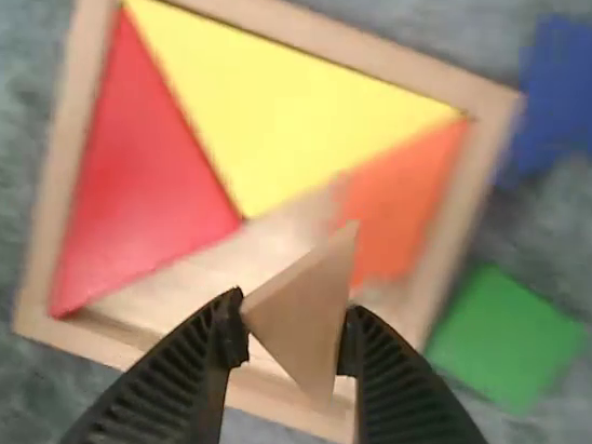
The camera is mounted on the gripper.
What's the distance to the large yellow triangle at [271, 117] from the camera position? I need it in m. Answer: Roughly 0.145 m.
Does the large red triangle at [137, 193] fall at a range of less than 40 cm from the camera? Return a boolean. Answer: True
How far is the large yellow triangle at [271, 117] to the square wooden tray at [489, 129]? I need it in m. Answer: Roughly 0.063 m.
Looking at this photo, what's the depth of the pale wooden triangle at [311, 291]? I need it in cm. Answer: Roughly 11.0 cm.
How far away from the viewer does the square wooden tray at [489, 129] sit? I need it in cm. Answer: Roughly 14.2 cm.
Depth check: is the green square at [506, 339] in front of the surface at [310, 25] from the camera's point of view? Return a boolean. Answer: False
